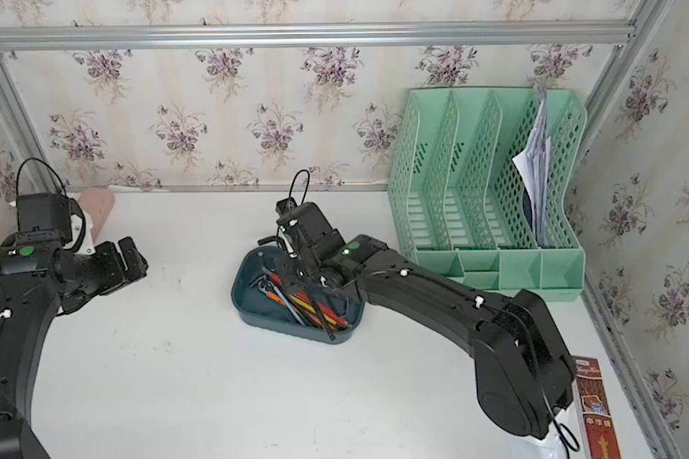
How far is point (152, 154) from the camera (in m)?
1.20
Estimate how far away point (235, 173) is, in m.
1.25
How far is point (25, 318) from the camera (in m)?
0.51
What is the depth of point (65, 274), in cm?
60.3
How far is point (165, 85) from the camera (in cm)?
107.6
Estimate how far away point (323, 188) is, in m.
1.27
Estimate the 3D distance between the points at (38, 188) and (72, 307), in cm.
56.4
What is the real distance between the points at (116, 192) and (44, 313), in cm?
73.3
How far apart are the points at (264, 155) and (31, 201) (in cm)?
64.3
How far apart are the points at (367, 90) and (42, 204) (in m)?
0.71
